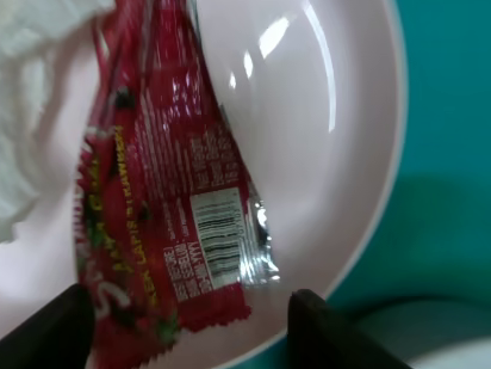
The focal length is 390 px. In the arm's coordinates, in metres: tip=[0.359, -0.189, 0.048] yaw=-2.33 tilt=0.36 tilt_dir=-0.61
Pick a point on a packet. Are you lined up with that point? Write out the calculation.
Packet: at (172, 231)
Going straight down, the gripper lands at: (196, 258)
Offset right in the picture: about -0.008 m
Offset up in the picture: about 0.009 m
Picture right, in the arm's axes = (cos(yaw), sin(yaw)) = (cos(-2.33), sin(-2.33)) = (-0.688, -0.725)
Picture up, in the arm's axes = (-sin(yaw), cos(yaw)) = (0.725, -0.688)
Move = offset right * picture right + offset up * picture up = -0.008 * (-0.688, -0.725) + 0.009 * (0.725, -0.688) = (0.012, 0.000) m
Goal = tip + move = (0.359, -0.189) + (0.012, 0.000) = (0.371, -0.189) m
Length of the move = sqrt(0.012^2 + 0.000^2) = 0.012 m
Lined up (within 0.02 m)? 0.012 < 0.02, so yes
